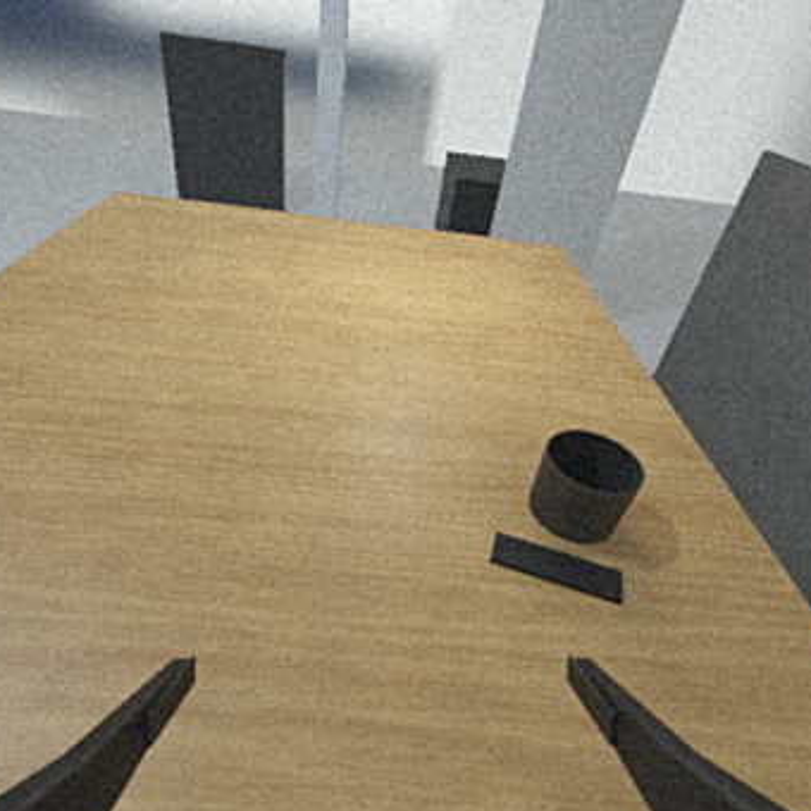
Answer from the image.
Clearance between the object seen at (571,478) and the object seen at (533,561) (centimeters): 2 cm
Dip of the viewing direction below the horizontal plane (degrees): 35 deg
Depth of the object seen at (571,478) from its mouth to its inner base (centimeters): 6 cm
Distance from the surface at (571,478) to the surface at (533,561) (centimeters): 12 cm
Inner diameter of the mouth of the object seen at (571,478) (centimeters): 8 cm
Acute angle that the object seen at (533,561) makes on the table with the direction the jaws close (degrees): 19 deg
